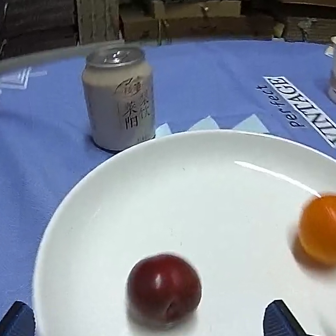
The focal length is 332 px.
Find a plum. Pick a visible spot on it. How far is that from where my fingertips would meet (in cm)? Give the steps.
Where the fingertips would meet: pixel (149, 302), depth ≈ 13.1 cm
Plum: pixel (163, 290), depth ≈ 16.1 cm
Ahead = object depth − fingertip depth = 16.1 − 13.1 = 3.0 cm
Right of the fingertips ≈ 0.7 cm
Down from the fingertips ≈ 0.2 cm
Distance = √(ahead² + right² + down²) = √(3.0² + 0.7² + 0.2²) = 3.1 cm
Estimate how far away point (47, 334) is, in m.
0.155
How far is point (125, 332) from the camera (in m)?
0.186
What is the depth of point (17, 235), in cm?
25.0
